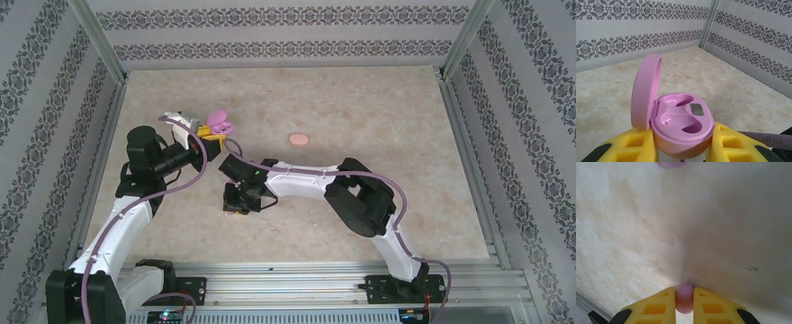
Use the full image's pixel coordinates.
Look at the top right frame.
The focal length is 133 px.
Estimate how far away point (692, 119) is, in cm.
8.6
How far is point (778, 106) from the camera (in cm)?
55.9
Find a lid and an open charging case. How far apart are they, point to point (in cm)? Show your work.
Lid: pixel (645, 91), depth ≈ 6.0 cm
Open charging case: pixel (682, 118), depth ≈ 8.7 cm
Difference across the image ≈ 2.6 cm
Depth difference = 8.7 - 6.0 = 2.7 cm
Straight-line distance = √(difference across the image² + depth difference²) = √(2.6² + 2.7²) = 3.7 cm
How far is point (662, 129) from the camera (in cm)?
7.2
